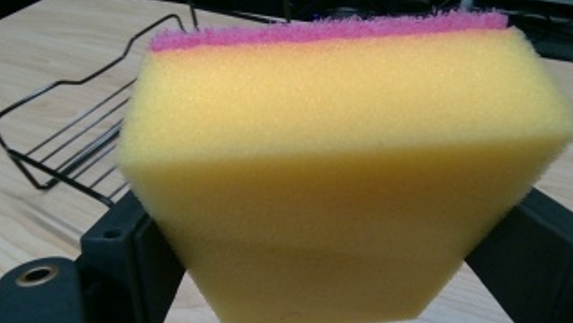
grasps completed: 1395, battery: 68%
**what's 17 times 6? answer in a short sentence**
17 times 6 is 102.

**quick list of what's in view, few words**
Sponge, black wire rack, dark gripper fingers

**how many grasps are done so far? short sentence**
1395 grasps have been completed so far.

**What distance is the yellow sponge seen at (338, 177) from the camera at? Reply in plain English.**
Maybe 6 centimeters.

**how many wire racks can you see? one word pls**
One

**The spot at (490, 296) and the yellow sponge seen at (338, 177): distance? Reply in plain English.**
20 centimeters

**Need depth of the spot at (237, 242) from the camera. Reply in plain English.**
It's roughly 7 centimeters from the lens.

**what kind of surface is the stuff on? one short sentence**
It's on a light wood-grain surface.

